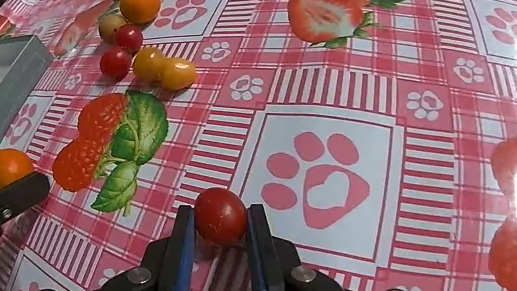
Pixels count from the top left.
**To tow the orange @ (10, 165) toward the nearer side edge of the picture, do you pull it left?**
yes

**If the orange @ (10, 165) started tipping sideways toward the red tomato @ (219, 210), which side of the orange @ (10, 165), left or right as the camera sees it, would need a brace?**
right

